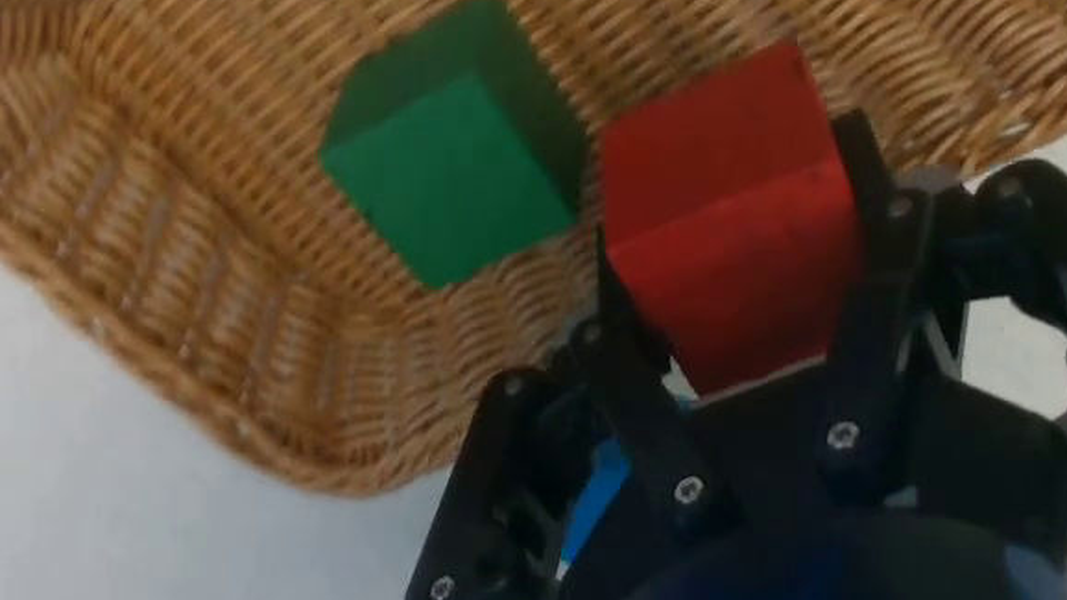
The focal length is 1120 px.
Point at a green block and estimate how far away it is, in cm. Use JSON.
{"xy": [453, 139], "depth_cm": 28.0}
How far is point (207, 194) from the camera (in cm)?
35.4
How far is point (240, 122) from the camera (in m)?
0.338
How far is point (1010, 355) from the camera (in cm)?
40.4
